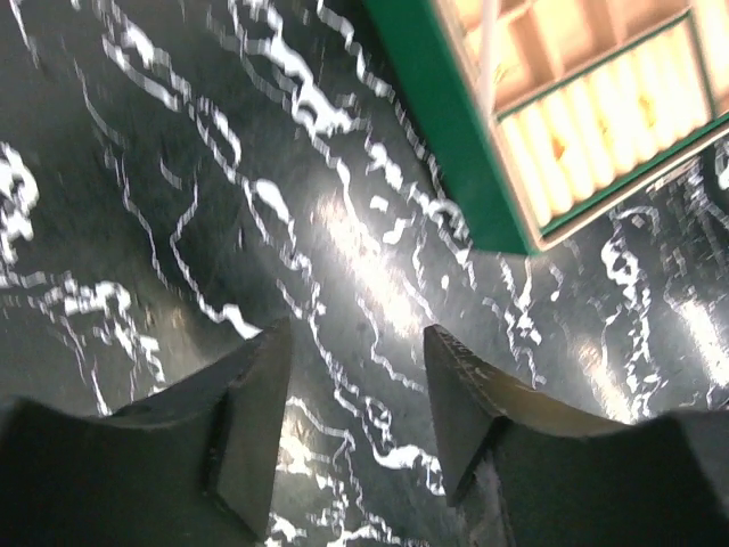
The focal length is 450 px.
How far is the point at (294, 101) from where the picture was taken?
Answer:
0.252m.
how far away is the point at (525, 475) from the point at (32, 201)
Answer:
0.257m.
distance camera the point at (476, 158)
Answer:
0.244m.
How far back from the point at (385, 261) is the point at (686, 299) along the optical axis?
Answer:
0.082m.
